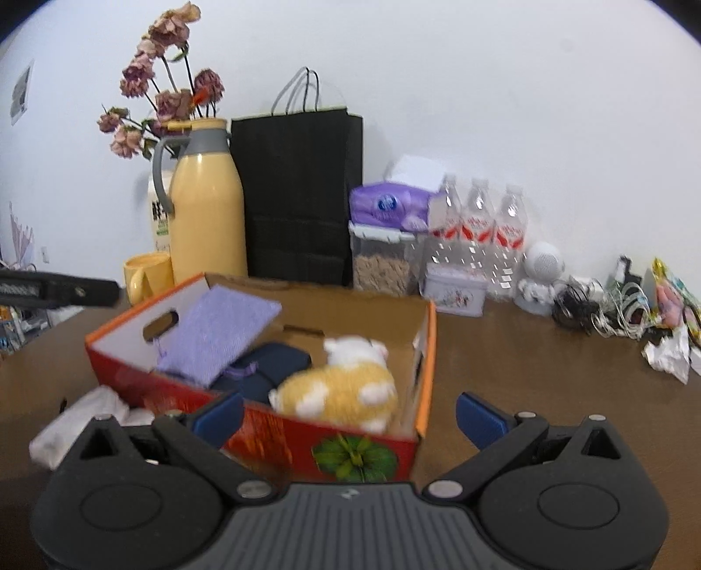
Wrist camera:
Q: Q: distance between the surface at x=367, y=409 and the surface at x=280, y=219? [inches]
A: 17.2 inches.
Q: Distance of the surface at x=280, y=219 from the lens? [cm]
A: 57.4 centimeters.
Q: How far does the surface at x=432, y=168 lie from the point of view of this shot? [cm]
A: 50.4 centimeters.
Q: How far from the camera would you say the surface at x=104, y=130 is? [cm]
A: 49.7 centimeters.
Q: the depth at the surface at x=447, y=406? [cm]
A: 31.6 centimeters.
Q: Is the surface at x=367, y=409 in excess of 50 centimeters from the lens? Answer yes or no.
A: No.
